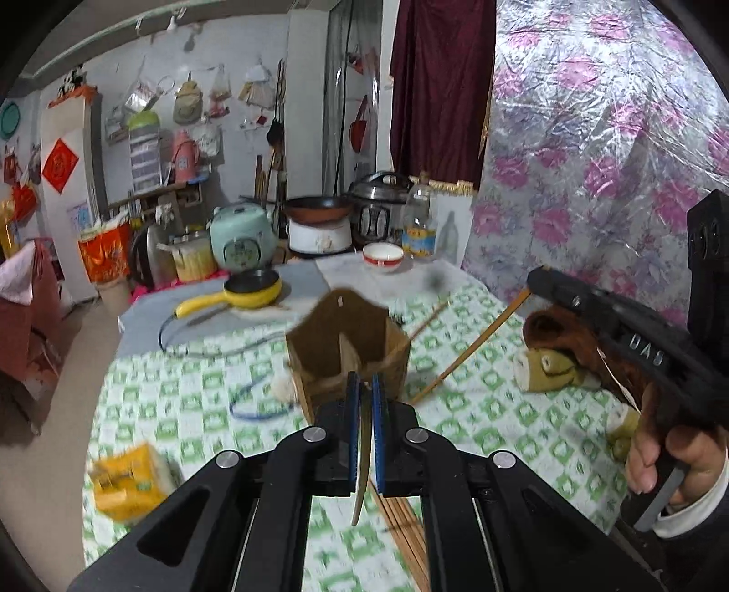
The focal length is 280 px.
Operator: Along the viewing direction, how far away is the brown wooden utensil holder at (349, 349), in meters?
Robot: 0.342
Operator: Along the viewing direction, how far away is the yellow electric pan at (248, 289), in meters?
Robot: 0.635
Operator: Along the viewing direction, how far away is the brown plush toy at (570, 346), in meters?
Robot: 0.382
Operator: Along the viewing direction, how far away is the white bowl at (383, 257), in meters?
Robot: 0.788
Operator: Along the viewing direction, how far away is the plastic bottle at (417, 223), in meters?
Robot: 0.838
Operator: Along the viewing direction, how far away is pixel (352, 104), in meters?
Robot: 1.888
